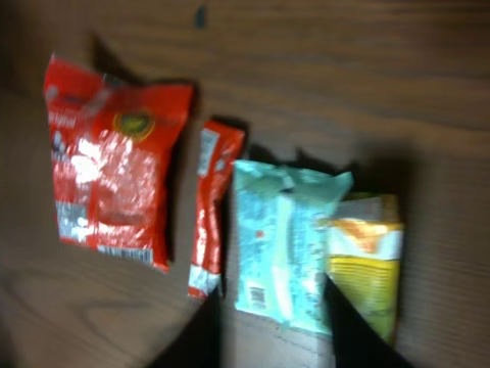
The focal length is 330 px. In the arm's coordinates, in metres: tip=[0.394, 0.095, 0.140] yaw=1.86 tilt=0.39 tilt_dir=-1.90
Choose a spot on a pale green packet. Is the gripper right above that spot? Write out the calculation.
Pale green packet: pixel (288, 197)
Where the gripper would land: (329, 200)
Error right in the image ~ -0.027 m
Error up in the image ~ -0.001 m
Image right, in the arm's axes = (cos(yaw), sin(yaw)) = (cos(1.86), sin(1.86)) = (-0.285, 0.958)
Image up, in the arm's axes = (-sin(yaw), cos(yaw)) = (-0.958, -0.285)
Move = error right * image right + error up * image up = -0.027 * (-0.285, 0.958) + (-0.001) * (-0.958, -0.285) = (0.009, -0.026) m
New position = tip + move = (0.394, 0.095) + (0.009, -0.026) = (0.403, 0.069) m
Distance to move = sqrt(0.009**2 + (-0.026)**2) = 0.028 m
Lined up (within 0.02 m)? 0.028 >= 0.02, so no
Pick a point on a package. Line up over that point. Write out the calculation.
Package: pixel (116, 122)
Where the gripper would land: (329, 200)
Error right in the image ~ -0.151 m
Error up in the image ~ 0.047 m
Image right, in the arm's axes = (cos(yaw), sin(yaw)) = (cos(1.86), sin(1.86)) = (-0.285, 0.958)
Image up, in the arm's axes = (-sin(yaw), cos(yaw)) = (-0.958, -0.285)
Move = error right * image right + error up * image up = -0.151 * (-0.285, 0.958) + 0.047 * (-0.958, -0.285) = (-0.002, -0.158) m
New position = tip + move = (0.394, 0.095) + (-0.002, -0.158) = (0.392, -0.063) m
Distance to move = sqrt((-0.002)**2 + (-0.158)**2) = 0.158 m
Lined up before moving (within 0.02 m)? 0.158 >= 0.02, so no
